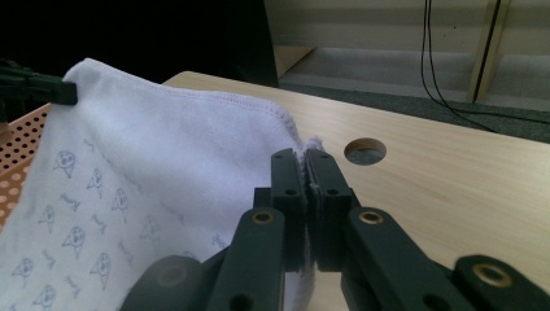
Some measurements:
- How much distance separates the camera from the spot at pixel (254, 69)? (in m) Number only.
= 1.43
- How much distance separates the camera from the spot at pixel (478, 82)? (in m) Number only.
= 1.23
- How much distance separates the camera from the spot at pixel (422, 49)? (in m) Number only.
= 1.28
